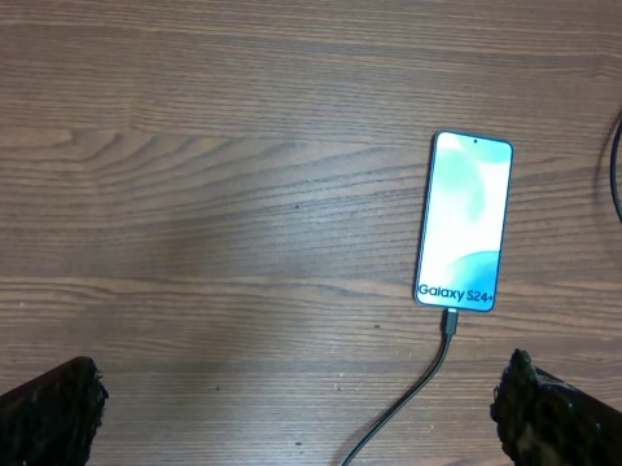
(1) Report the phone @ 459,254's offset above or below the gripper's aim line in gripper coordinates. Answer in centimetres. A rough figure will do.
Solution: 11 centimetres down
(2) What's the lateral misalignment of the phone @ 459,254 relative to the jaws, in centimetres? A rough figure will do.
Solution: 14 centimetres right
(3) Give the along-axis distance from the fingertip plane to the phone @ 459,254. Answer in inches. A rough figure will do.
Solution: ~10 inches
